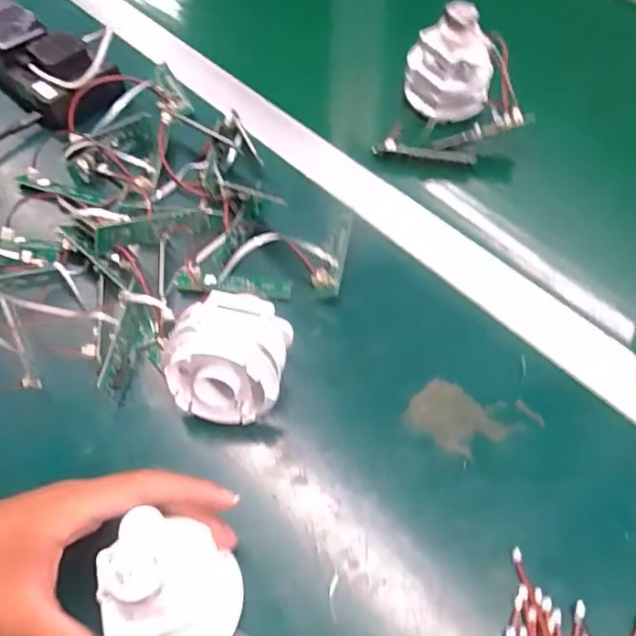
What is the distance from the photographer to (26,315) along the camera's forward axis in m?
0.412

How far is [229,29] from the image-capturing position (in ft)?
4.928

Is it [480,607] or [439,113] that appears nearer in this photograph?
[480,607]

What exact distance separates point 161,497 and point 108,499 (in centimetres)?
2.5

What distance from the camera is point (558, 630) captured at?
29.7 centimetres

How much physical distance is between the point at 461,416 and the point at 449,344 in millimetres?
50

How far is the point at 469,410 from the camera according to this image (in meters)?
0.369

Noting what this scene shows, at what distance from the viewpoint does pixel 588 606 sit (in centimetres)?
30.2

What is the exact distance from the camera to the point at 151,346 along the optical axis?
0.400 metres

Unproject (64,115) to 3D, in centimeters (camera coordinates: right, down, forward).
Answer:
(-22.3, -17.8, 51.1)

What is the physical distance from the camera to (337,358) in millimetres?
401

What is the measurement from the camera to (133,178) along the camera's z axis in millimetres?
473

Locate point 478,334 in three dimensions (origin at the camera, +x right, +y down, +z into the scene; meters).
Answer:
(0.107, 0.012, 0.391)

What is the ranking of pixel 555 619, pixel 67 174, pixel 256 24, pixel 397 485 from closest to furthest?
1. pixel 555 619
2. pixel 397 485
3. pixel 67 174
4. pixel 256 24

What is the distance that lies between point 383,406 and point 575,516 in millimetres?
126

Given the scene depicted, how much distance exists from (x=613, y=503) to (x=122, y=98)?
1.563 feet

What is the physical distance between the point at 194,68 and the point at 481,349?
16.30 inches

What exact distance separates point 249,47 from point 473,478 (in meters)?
1.464

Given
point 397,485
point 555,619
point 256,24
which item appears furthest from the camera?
point 256,24

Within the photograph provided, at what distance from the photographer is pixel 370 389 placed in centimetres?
38.3

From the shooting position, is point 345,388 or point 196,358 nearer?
point 196,358

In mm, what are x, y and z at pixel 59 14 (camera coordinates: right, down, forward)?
(-294, -346, 664)
